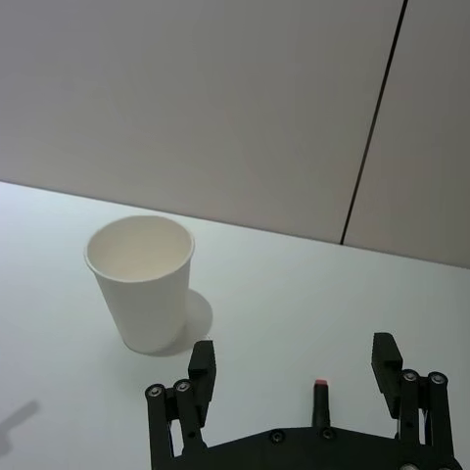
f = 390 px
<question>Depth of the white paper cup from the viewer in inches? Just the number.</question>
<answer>14.5</answer>
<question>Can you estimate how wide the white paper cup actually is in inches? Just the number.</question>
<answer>3.0</answer>
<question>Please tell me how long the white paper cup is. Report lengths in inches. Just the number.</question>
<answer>4.9</answer>
